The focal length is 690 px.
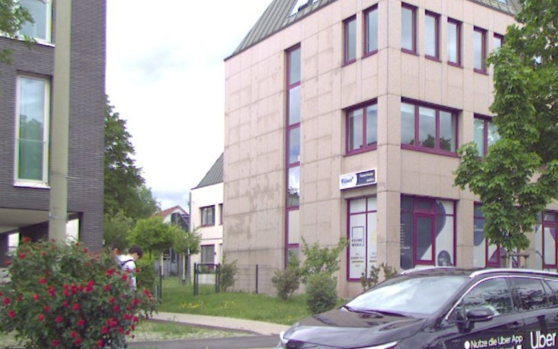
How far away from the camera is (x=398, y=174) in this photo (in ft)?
77.5

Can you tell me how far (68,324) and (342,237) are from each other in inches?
540

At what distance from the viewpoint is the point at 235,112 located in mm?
33225

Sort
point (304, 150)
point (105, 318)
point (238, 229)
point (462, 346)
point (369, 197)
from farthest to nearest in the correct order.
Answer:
1. point (238, 229)
2. point (304, 150)
3. point (369, 197)
4. point (105, 318)
5. point (462, 346)

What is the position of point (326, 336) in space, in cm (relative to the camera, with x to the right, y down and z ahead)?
(47, 154, 665)

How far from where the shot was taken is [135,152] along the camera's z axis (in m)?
60.9

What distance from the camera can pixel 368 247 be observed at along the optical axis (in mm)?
24600

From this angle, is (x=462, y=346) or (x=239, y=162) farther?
(x=239, y=162)

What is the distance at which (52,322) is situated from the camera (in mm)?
8338

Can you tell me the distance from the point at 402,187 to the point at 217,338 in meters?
11.8

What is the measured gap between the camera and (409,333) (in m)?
6.30

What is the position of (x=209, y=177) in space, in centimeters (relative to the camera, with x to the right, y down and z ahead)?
(-603, 30, 6132)

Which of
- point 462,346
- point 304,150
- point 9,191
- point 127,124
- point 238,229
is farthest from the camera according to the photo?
point 127,124

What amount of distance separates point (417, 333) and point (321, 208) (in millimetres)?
20270

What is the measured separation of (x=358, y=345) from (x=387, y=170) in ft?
57.5

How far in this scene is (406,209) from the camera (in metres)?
24.2

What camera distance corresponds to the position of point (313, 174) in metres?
27.2

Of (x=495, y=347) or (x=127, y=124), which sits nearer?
(x=495, y=347)

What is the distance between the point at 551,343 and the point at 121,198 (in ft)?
179

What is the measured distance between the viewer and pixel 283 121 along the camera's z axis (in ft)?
96.9

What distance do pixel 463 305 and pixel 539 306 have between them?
1.23 meters

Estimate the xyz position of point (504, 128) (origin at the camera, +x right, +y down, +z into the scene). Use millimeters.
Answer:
(4932, -949, 14906)

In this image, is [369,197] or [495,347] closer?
[495,347]
